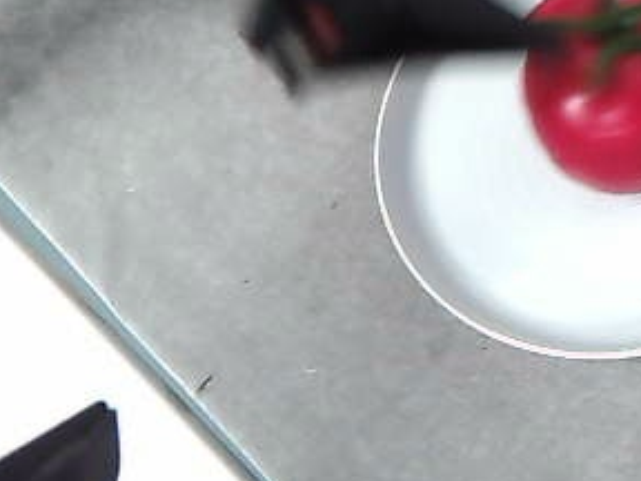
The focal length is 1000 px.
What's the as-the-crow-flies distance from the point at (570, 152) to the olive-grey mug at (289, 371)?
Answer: no olive-grey mug in this image
